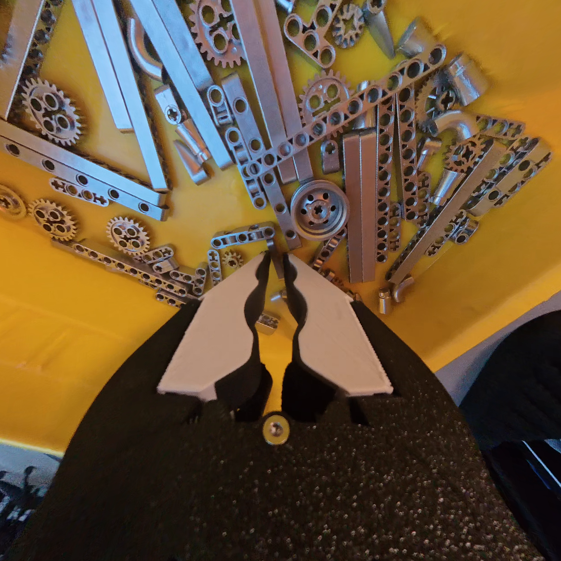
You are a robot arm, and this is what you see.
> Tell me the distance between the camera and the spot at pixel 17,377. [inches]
4.0 in
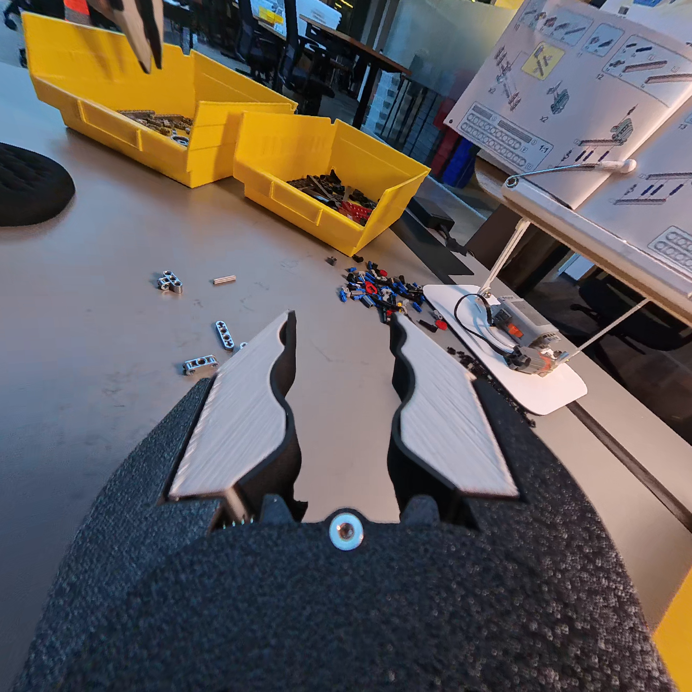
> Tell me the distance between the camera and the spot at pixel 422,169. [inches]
21.8 in
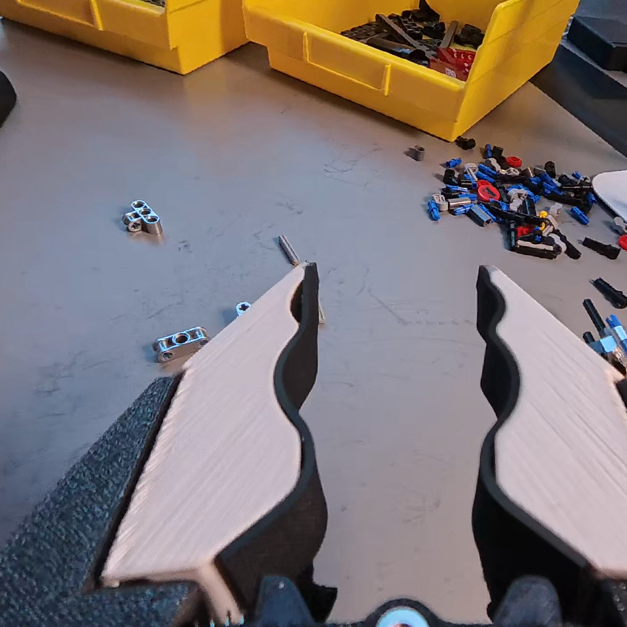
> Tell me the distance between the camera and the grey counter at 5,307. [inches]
10.2 in
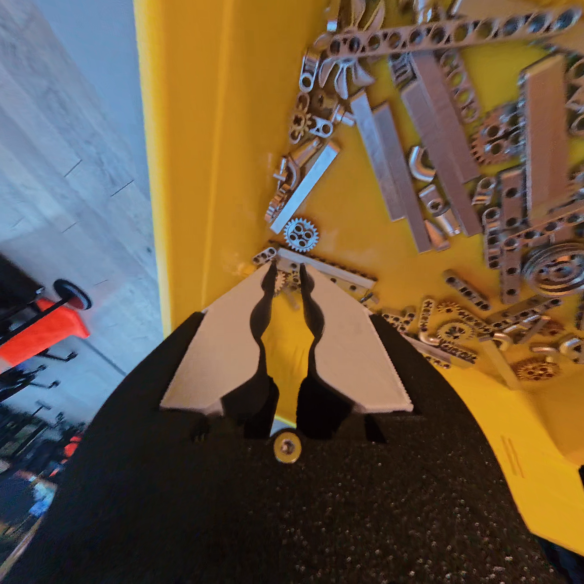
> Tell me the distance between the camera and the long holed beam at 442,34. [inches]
3.8 in
